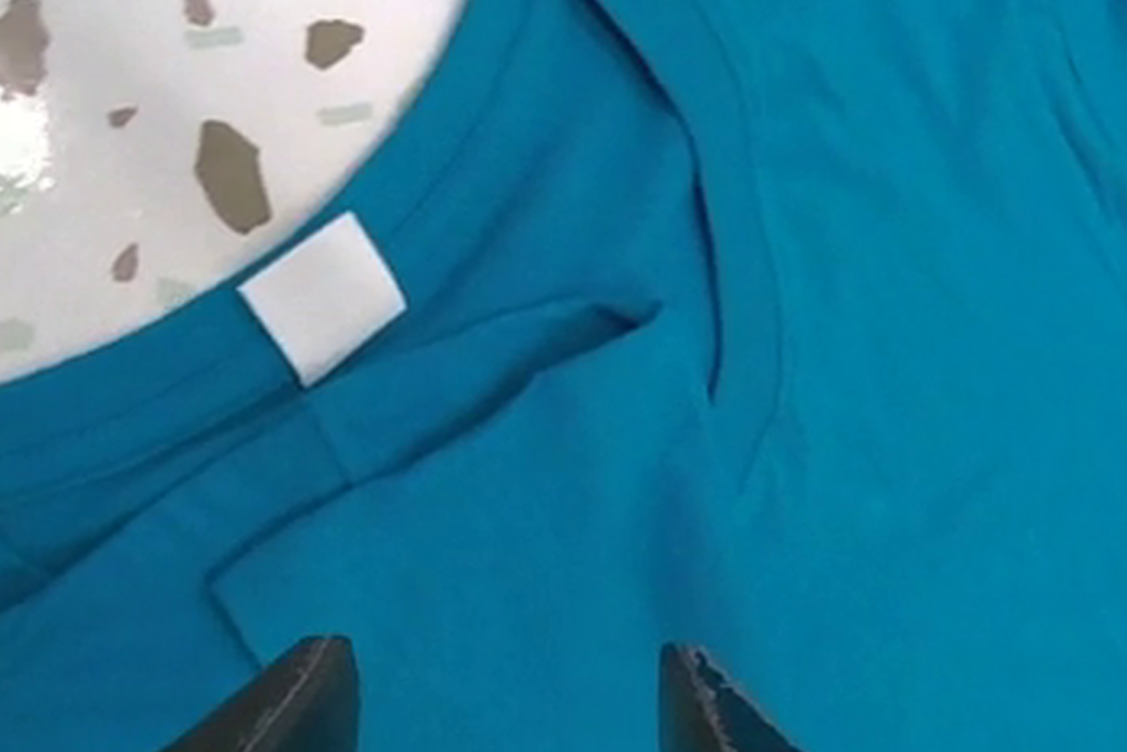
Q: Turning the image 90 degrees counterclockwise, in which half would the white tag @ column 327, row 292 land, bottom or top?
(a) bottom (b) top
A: a
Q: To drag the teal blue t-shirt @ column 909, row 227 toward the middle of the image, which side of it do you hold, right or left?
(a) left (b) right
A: a
